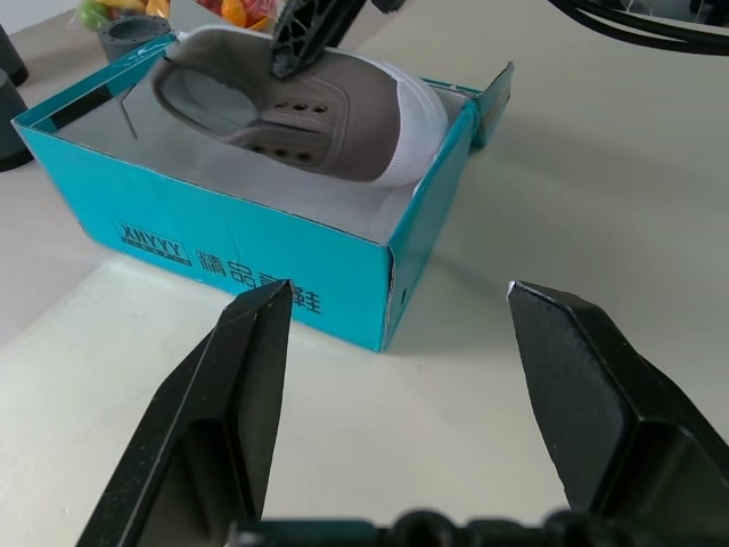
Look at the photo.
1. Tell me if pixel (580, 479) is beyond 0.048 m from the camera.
yes
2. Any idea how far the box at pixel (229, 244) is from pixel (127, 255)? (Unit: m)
0.095 m
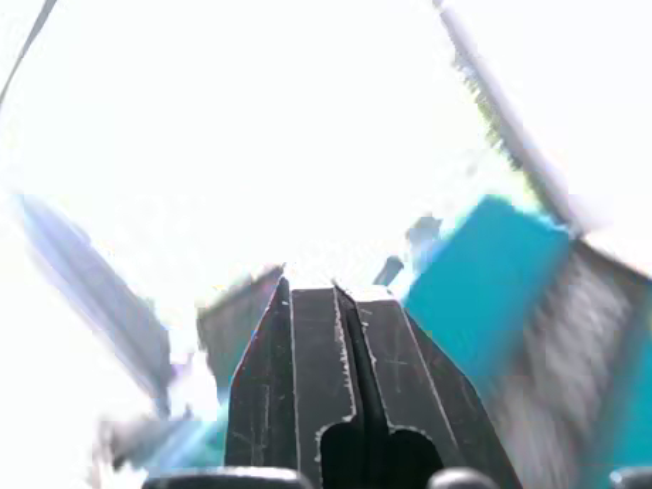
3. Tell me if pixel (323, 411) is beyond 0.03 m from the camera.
yes
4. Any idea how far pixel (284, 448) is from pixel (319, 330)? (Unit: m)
0.017 m
